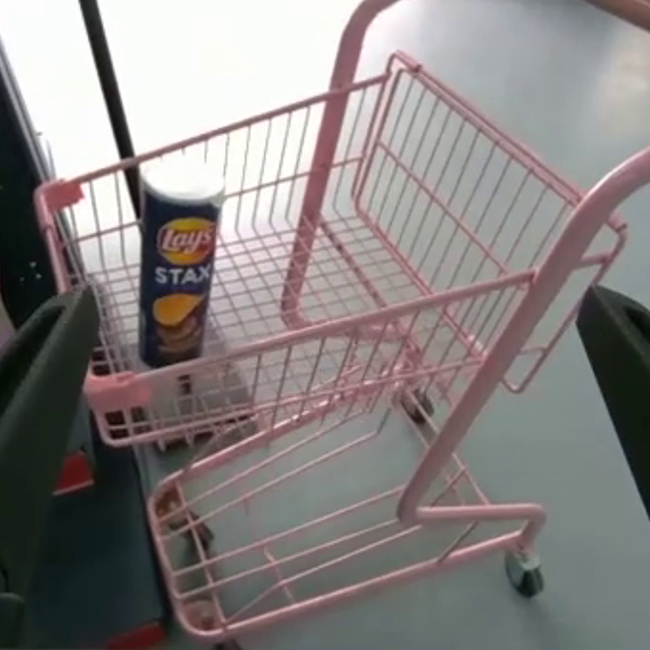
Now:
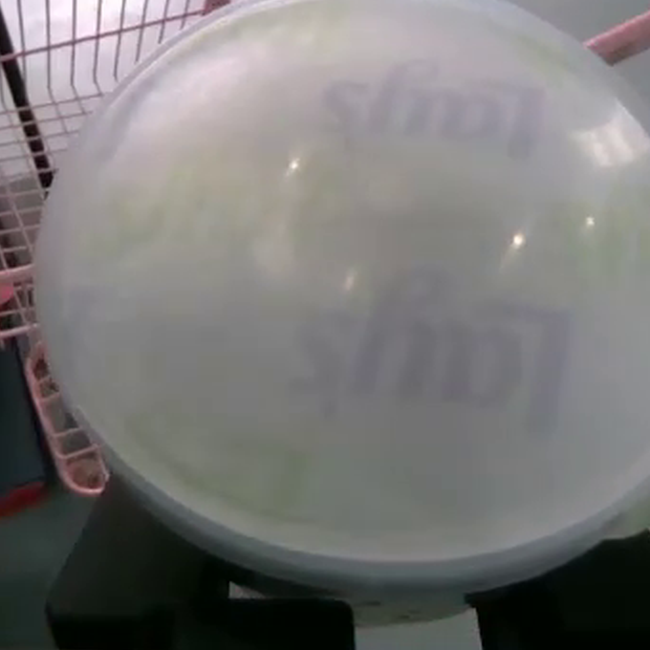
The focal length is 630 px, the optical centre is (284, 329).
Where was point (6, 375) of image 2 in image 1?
[129, 513]
